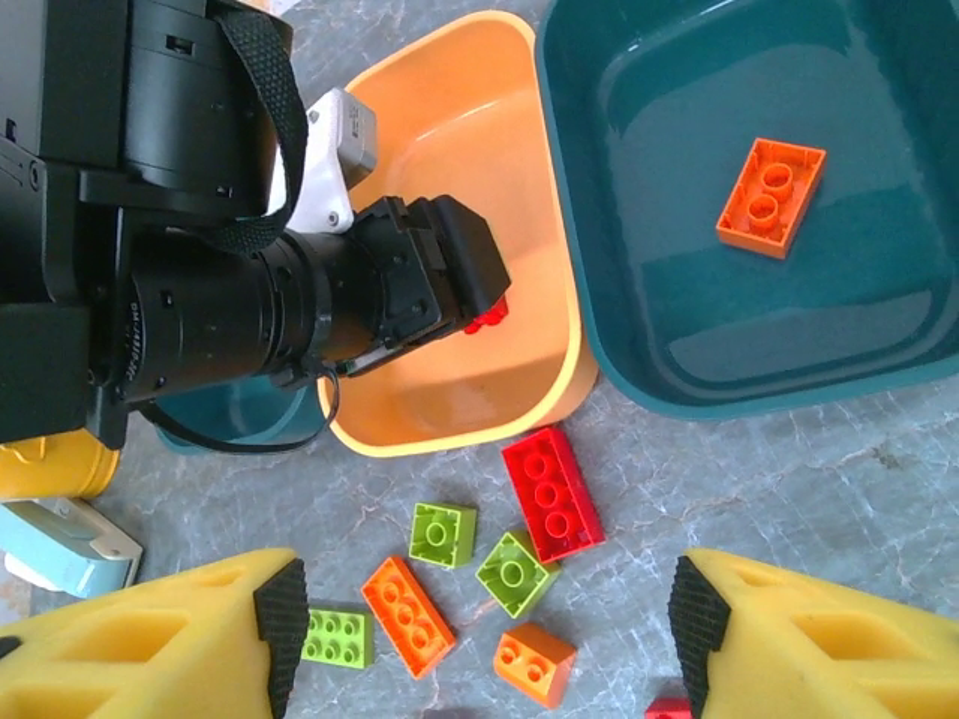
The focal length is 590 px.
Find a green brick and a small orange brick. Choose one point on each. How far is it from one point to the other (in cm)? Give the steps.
Green brick: pixel (511, 572), depth ≈ 31.4 cm
Small orange brick: pixel (534, 659), depth ≈ 28.8 cm
Offset in the image plane ≈ 3.5 cm
Depth offset = 31.4 − 28.8 = 2.6 cm
Total distance = √(offset in the image plane² + depth offset²) = √(3.5² + 2.6²) = 4.4 cm
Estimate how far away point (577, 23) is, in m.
0.315
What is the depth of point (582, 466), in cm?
32.2
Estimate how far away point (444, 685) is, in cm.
34.0
